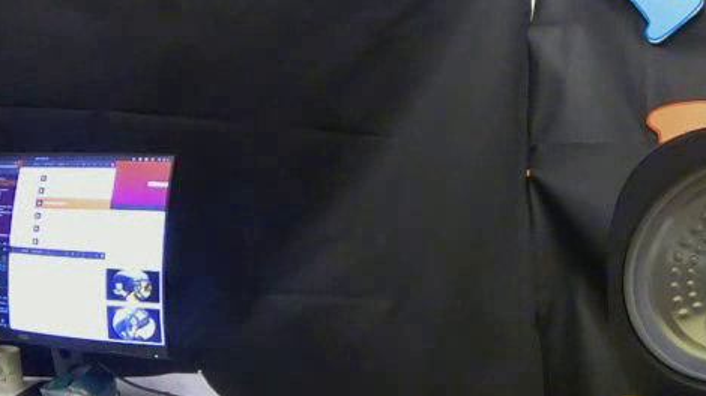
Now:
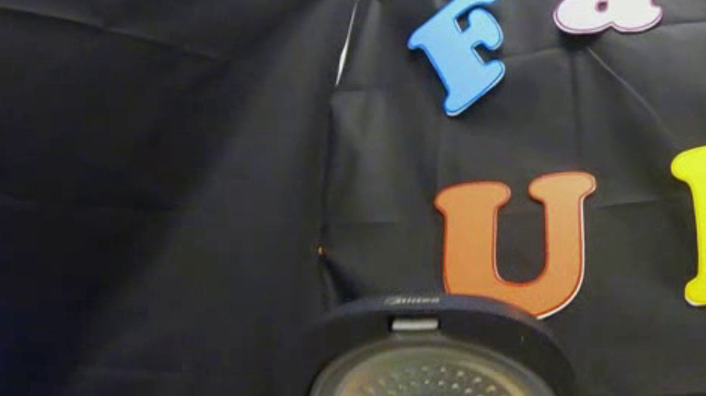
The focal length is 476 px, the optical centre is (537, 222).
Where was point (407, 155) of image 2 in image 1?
[613, 80]
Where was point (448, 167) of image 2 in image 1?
[657, 89]
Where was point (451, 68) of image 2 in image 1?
[648, 0]
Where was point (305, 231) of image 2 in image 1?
[513, 157]
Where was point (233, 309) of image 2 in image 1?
[441, 230]
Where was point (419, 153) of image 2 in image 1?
[625, 78]
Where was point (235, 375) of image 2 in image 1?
[437, 297]
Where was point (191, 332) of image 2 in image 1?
[395, 252]
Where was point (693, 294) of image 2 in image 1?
out of view
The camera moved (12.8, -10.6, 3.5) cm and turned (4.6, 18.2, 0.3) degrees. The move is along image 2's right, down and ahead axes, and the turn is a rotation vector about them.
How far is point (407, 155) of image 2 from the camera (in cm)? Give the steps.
In image 1: (613, 80)
Lens distortion: too large to triangulate
Depth ≈ 103.0 cm
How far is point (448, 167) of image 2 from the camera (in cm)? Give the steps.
In image 1: (657, 89)
Lens distortion: too large to triangulate
Depth ≈ 99.0 cm
